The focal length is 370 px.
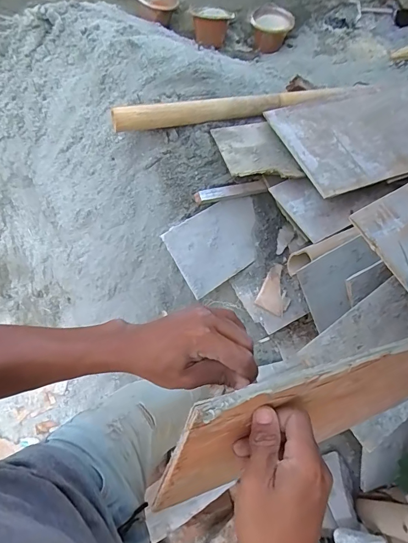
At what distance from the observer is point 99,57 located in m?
1.122

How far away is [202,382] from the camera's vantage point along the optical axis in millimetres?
361

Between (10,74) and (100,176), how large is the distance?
57.9 cm

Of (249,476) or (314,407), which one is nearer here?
(249,476)

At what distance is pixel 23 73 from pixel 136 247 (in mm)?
785

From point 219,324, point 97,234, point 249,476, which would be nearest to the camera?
point 249,476

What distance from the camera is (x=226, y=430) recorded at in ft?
1.125

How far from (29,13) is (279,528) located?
5.440ft

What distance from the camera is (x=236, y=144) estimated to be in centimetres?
105.9

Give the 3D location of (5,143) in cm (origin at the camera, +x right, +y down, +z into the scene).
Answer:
(-74.0, -47.8, 139.1)

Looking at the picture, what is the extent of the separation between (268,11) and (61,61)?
122.6 centimetres

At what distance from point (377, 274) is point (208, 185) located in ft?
1.764

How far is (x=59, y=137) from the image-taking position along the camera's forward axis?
1345 mm

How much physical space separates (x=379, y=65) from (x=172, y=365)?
82.09 inches

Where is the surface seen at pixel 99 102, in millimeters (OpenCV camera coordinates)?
(-331, -534, 1171)

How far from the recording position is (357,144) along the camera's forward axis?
103.6cm

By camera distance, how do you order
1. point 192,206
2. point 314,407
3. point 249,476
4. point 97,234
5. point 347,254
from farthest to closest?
point 97,234 > point 192,206 > point 347,254 > point 314,407 > point 249,476

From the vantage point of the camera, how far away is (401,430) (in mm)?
981

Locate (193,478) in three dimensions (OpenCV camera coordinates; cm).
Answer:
(-1.2, 22.7, 40.4)

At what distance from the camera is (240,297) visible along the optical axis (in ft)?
3.757

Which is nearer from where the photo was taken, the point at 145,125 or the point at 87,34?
the point at 145,125

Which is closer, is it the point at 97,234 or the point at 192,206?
the point at 192,206

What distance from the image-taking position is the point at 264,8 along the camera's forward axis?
193.1 centimetres
